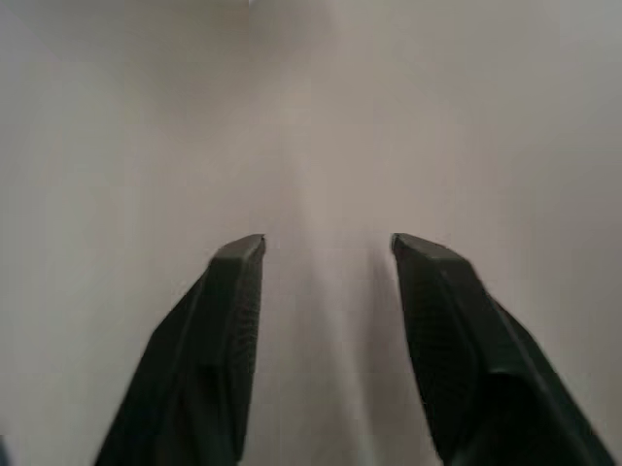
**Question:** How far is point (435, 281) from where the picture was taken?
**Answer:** 7.0 cm, roughly.

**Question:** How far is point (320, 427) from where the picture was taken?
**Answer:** 9.3 cm, roughly.

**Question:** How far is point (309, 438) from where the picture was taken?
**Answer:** 9.2 cm, roughly.

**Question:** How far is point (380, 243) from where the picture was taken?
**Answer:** 11.5 cm, roughly.

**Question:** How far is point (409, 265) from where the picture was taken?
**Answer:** 9.1 cm, roughly.

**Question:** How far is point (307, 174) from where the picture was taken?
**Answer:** 13.3 cm, roughly.

